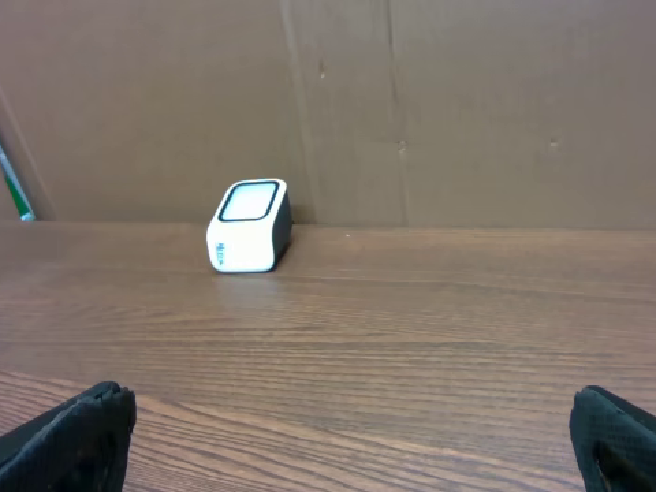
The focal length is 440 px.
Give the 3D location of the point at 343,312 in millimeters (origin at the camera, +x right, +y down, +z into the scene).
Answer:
(18, 70, 469)

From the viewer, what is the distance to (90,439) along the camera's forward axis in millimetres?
82

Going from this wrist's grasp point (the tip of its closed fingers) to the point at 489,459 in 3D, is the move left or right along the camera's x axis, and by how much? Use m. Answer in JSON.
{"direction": "right", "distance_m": 0.099}

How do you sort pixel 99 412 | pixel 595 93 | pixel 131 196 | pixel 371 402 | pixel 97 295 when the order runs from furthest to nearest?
pixel 131 196, pixel 97 295, pixel 595 93, pixel 371 402, pixel 99 412

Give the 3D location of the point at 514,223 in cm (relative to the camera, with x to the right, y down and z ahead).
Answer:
(25.5, -3.1, 58.7)

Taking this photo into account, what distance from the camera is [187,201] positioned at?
31.91 inches

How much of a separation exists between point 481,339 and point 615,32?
14.37 inches

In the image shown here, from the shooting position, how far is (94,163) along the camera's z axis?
867 mm

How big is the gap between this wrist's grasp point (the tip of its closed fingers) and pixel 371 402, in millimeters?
269

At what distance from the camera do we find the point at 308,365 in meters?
0.40

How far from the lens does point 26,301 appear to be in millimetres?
610

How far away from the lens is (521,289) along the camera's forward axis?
1.485ft

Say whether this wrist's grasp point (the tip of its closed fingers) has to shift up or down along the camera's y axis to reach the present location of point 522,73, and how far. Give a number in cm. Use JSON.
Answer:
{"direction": "up", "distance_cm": 23.9}

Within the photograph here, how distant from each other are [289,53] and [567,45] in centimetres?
35.2

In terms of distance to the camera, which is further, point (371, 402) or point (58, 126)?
point (58, 126)

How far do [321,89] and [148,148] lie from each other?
1.165 feet

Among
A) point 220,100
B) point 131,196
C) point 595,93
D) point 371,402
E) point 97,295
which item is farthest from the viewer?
point 131,196

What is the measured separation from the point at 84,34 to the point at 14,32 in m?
0.16

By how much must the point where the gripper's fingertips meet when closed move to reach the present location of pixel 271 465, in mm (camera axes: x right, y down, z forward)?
(-46, 117, 214)

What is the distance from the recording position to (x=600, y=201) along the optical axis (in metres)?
0.53

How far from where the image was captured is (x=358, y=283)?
0.52 meters

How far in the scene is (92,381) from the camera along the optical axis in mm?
429

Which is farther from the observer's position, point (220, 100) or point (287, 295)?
point (220, 100)

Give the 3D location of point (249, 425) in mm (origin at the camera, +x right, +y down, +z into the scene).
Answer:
(-60, 139, 347)

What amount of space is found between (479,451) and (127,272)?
531mm

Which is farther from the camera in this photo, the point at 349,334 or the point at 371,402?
the point at 349,334

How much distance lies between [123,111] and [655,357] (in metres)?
0.82
